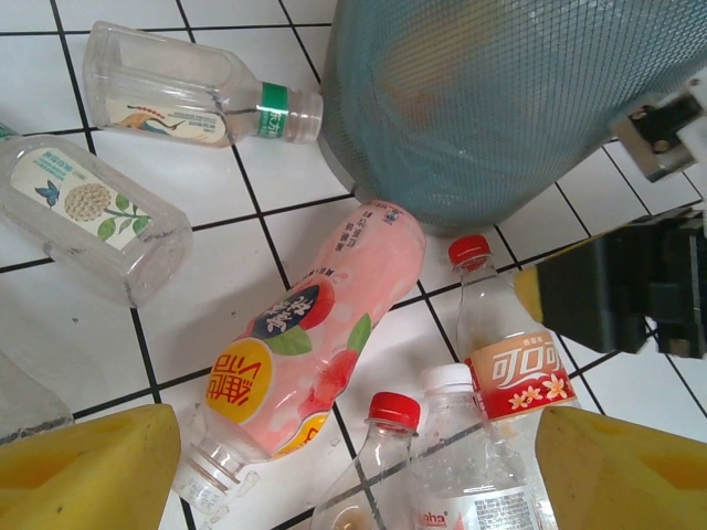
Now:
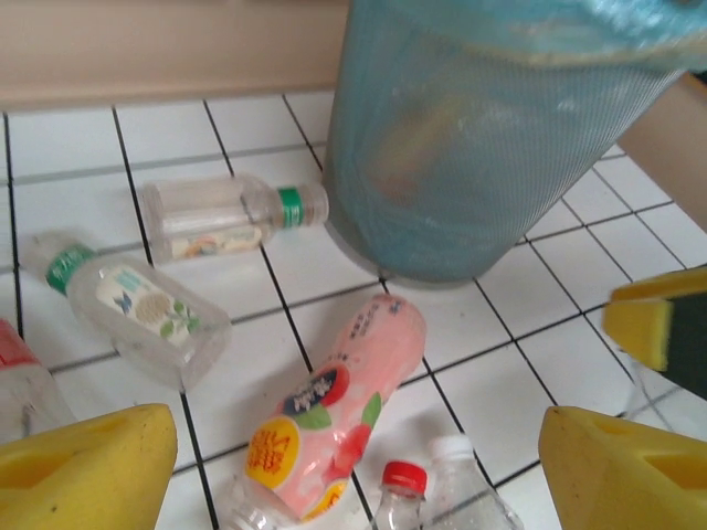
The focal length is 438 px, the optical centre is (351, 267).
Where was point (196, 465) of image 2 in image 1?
[150, 392]
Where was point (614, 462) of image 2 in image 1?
on the gripper
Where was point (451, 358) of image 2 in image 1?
[448, 280]
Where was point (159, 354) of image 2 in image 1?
[98, 260]
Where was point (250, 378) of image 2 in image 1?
[215, 294]
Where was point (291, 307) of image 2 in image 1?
[266, 214]
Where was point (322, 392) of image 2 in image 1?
[300, 311]
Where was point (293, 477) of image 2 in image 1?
[263, 410]
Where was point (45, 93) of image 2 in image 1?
out of view
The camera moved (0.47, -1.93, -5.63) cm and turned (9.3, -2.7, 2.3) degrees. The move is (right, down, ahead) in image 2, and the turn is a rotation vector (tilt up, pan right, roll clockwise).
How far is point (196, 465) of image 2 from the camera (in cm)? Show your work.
Same point in image 1: (150, 392)
Lens distortion: small
Without the rotation = (150, 392) rotated by (-9.3, 2.7, -2.3) degrees = (169, 478)
Shift in x = 169 - 196 = -27 px
Pixels from centre = 169 - 351 = -182 px
Depth = (focal length · move right - pixels from centre · move ahead) / shift = (438 · 0.47 - (-182) · (-5.63)) / (-27) = (205.86 - 1024.66) / (-27) = -818.8 / (-27) = 30.3 cm
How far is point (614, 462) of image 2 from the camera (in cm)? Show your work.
Same point in image 1: it moves with the camera, so can't triangulate
Depth by eye ≈ 6.8 cm
